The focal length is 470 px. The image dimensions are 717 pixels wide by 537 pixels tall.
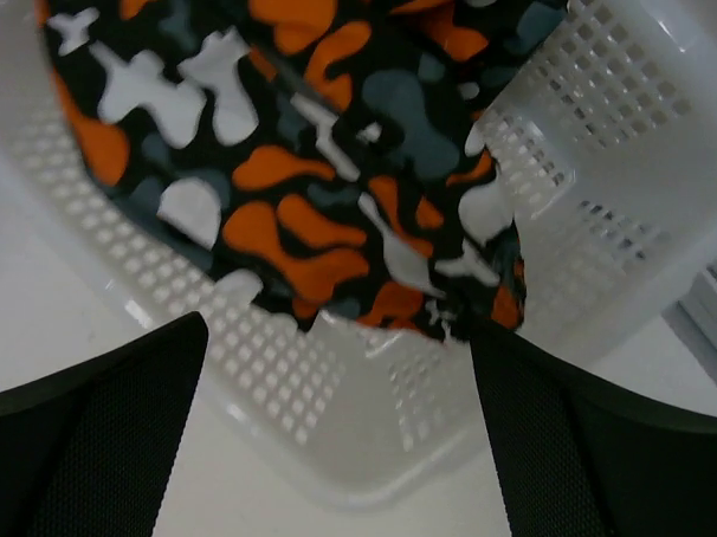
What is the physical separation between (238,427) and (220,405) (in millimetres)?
14

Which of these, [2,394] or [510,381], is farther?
[510,381]

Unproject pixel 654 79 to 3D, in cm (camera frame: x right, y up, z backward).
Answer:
(12.6, 8.0, -19.5)

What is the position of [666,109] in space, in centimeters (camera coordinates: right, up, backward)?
(13.4, 6.9, -19.9)

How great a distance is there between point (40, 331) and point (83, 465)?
31.4 cm

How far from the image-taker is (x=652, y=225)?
20.8cm

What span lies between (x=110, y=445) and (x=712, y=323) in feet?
1.082

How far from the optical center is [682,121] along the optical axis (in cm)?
19.7

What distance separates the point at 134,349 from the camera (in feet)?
0.352

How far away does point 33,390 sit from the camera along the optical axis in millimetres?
84

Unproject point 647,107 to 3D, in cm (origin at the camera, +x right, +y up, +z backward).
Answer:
(13.0, 7.3, -20.7)

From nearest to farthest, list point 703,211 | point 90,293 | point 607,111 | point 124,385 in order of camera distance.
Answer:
point 124,385, point 703,211, point 607,111, point 90,293

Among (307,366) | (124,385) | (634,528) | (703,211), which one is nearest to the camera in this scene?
(634,528)

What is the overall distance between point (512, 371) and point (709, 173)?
15.0 cm

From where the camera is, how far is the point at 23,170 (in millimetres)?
228

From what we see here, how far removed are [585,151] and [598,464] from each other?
0.227 m

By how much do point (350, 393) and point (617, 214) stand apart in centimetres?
17.5

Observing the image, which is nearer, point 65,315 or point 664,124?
point 664,124

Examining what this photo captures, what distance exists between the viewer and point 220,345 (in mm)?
244

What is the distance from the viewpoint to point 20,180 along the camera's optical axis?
0.740ft

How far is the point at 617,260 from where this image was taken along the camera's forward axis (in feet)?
0.708

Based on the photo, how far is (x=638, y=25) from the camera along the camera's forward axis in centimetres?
18.4

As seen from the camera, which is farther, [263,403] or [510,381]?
[263,403]
